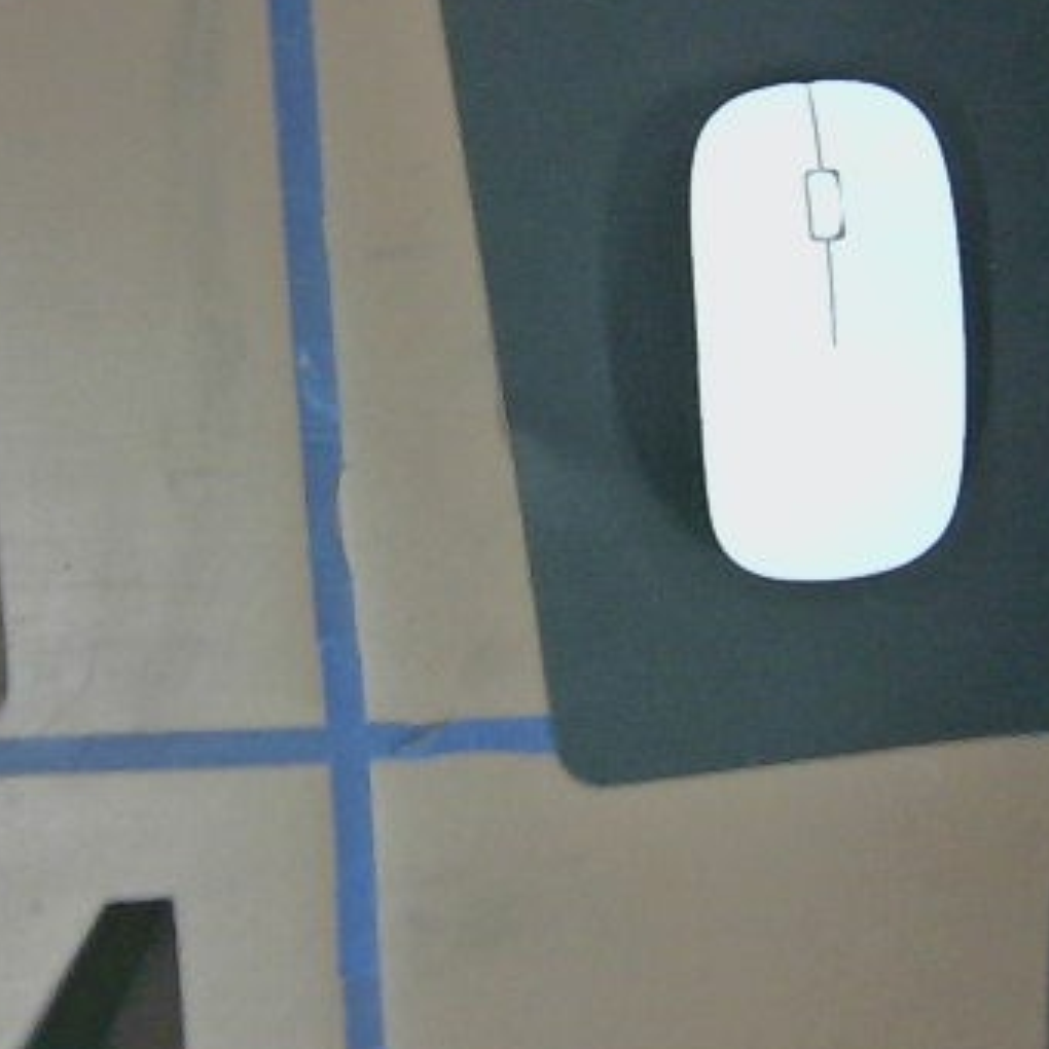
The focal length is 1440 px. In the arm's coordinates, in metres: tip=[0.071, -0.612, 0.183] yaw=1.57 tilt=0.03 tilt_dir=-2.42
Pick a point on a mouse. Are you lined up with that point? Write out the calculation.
Mouse: pixel (825, 232)
Where the gripper would land: (566, 577)
Gap right in the image ≈ 0.056 m
Gap up in the image ≈ 0.079 m
Image right, in the arm's axes = (cos(yaw), sin(yaw)) = (cos(1.57), sin(1.57)) = (0.001, 1.000)
Image up, in the arm's axes = (-sin(yaw), cos(yaw)) = (-1.000, 0.001)
Move = gap right · image right + gap up · image up = 0.056 · (0.001, 1.000) + 0.079 · (-1.000, 0.001) = (-0.079, 0.056) m
New position = tip + move = (0.071, -0.612) + (-0.079, 0.056) = (-0.008, -0.556) m
Distance to move = √((-0.079)² + 0.056²) = 0.097 m
Lined up (within 0.02 m)? 0.097 ≥ 0.02, so no
